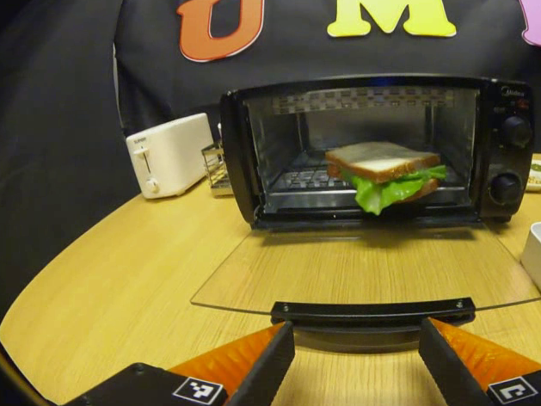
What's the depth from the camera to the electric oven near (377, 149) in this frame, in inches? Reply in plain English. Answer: The electric oven near (377, 149) sits 12 in from the camera.
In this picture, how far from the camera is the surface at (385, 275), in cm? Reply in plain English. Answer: The surface at (385, 275) appears at a camera distance of 22 cm.
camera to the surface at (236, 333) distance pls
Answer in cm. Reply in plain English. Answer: From where the picture was taken, the surface at (236, 333) is about 20 cm away.
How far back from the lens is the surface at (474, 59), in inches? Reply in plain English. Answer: The surface at (474, 59) has a depth from the camera of 17 in.
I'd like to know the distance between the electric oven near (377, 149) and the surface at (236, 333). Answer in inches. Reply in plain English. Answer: Between the electric oven near (377, 149) and the surface at (236, 333), the distance is 11 in.
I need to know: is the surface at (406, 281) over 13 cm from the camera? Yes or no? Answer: yes
